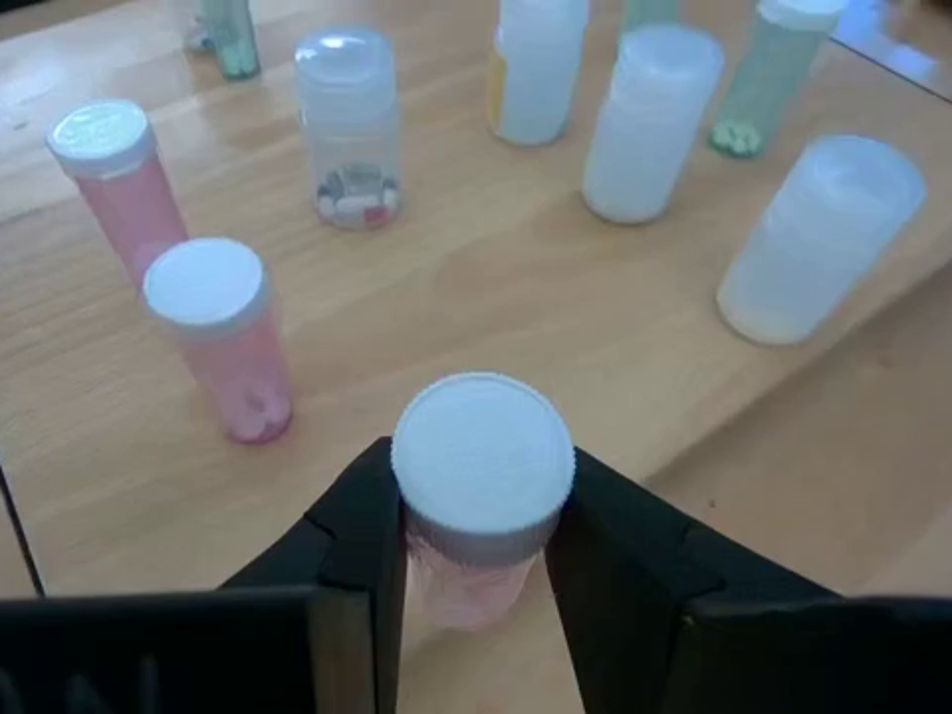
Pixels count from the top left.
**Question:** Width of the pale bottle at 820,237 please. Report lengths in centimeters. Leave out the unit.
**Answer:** 3.4

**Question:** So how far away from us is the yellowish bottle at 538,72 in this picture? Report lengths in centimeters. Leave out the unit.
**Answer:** 24.5

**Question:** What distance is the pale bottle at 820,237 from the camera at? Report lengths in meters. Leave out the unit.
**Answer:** 0.182

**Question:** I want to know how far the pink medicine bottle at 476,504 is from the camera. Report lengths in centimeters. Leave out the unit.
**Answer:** 8.8

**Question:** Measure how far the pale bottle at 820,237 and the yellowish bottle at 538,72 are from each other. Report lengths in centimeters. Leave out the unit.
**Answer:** 12.0

